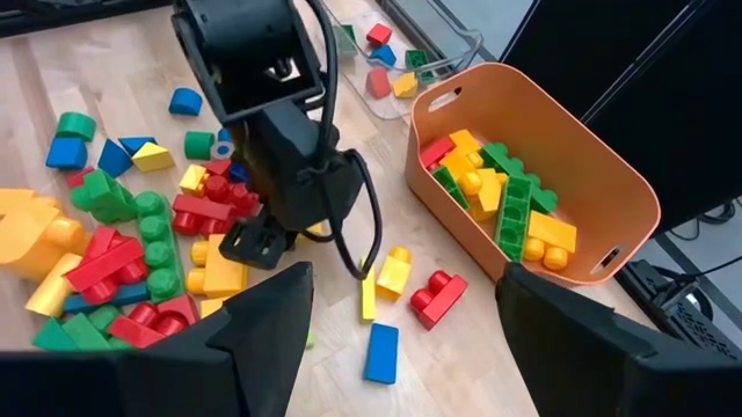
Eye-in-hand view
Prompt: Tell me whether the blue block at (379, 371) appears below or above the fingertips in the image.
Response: Below

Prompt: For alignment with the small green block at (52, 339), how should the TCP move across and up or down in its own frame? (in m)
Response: Left 0.301 m, then down 0.172 m

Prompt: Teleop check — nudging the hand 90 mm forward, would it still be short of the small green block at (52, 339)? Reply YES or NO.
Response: YES

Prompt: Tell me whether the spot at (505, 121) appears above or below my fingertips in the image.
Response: Above

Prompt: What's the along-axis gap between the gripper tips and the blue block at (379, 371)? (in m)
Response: About 0.200 m

